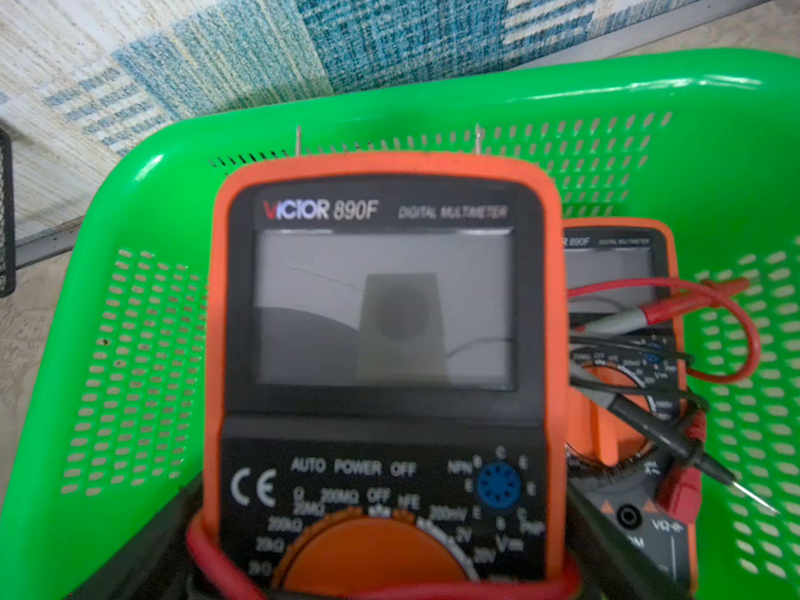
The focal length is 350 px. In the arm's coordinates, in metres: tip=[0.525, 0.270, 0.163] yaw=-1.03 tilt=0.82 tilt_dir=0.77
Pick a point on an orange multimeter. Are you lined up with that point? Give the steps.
Orange multimeter: at (320, 457)
Going straight down, the gripper lands at: (380, 493)
Gap right in the picture ≈ -0.001 m
Gap up in the picture ≈ 0.011 m
Picture right, in the arm's axes = (cos(yaw), sin(yaw)) = (cos(-1.03), sin(-1.03)) = (0.515, -0.857)
Picture up, in the arm's axes = (-sin(yaw), cos(yaw)) = (0.857, 0.515)
Move = gap right · picture right + gap up · picture up = -0.001 · (0.515, -0.857) + 0.011 · (0.857, 0.515) = (0.009, 0.007) m
New position = tip + move = (0.525, 0.270) + (0.009, 0.007) = (0.534, 0.277) m
Length of the move = √(0.009² + 0.007²) = 0.011 m
Lined up (within 0.02 m)? 0.011 < 0.02, so yes
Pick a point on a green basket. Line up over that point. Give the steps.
Green basket: at (732, 145)
Going straight down, the gripper lands at: (380, 493)
Gap right in the picture ≈ 0.142 m
Gap up in the picture ≈ 0.124 m
Picture right, in the arm's axes = (cos(yaw), sin(yaw)) = (cos(-1.03), sin(-1.03)) = (0.515, -0.857)
Picture up, in the arm's axes = (-sin(yaw), cos(yaw)) = (0.857, 0.515)
Move = gap right · picture right + gap up · picture up = 0.142 · (0.515, -0.857) + 0.124 · (0.857, 0.515) = (0.179, -0.058) m
New position = tip + move = (0.525, 0.270) + (0.179, -0.058) = (0.704, 0.212) m
Length of the move = √(0.179² + (-0.058)²) = 0.188 m
Lined up already (within 0.02 m)? 0.188 ≥ 0.02, so no
